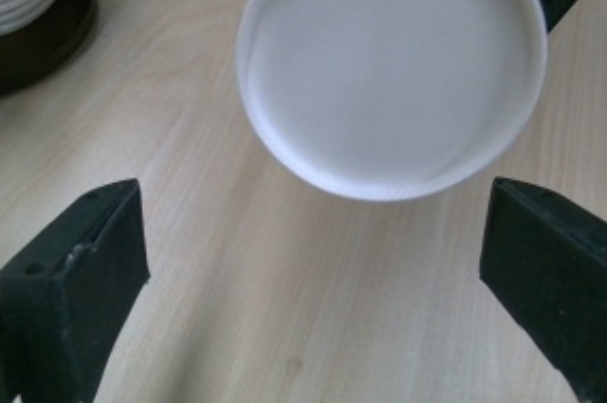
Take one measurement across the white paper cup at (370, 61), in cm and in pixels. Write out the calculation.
Physical size: about 5.6 cm
Edges: (238, 61), (544, 61)
Apparent size = 544 - 238 = 306 px
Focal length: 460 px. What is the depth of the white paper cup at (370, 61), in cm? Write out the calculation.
Distance = focal length * physical size / apparent size = 460 * 5.6 / 306 = 8.4 cm
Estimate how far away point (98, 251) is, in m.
0.075
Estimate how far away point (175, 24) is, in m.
0.218
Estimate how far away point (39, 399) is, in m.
0.068
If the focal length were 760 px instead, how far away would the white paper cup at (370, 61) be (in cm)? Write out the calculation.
Distance = focal length * physical size / apparent size = 760 * 5.6 / 306 = 13.9 cm
